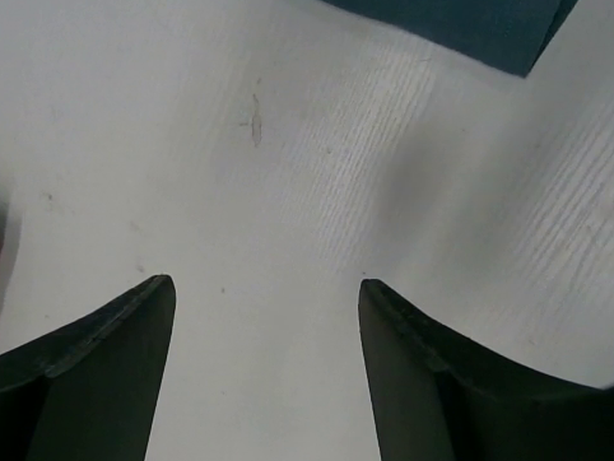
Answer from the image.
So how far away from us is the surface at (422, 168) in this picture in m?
0.264
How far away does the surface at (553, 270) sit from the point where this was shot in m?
0.257
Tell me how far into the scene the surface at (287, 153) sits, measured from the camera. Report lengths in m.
0.284
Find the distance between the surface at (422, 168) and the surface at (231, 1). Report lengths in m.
0.140
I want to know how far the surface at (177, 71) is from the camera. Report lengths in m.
0.293
